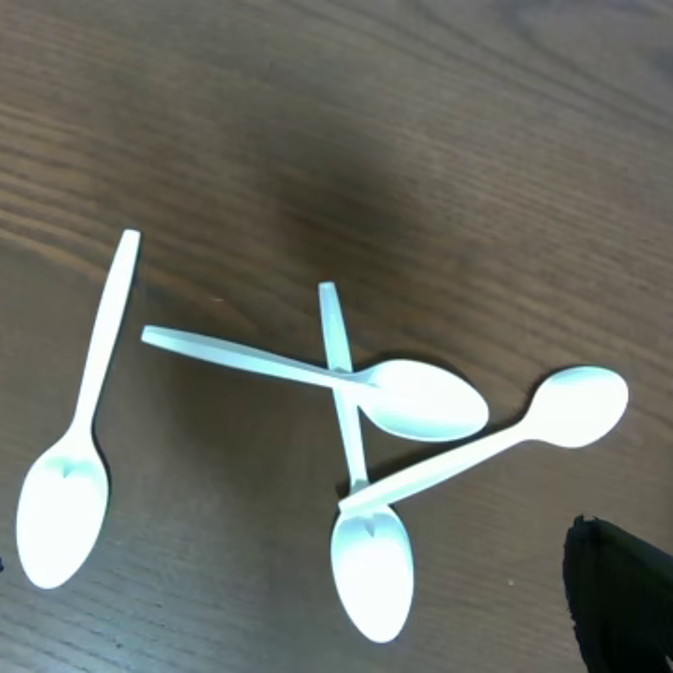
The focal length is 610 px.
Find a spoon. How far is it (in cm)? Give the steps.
Location: (64, 494)
Opposite edges: (41, 587), (130, 230)
Apparent span = sqrt((130 - 41)**2 + (587 - 230)**2) = 368 px
Real span ~ 17.2 cm
Depth = focal length * real span / apparent span = 610 * 17.2 / 368 = 28.5 cm
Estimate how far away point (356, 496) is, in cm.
28.1
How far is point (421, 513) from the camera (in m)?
0.287
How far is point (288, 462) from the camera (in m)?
0.287
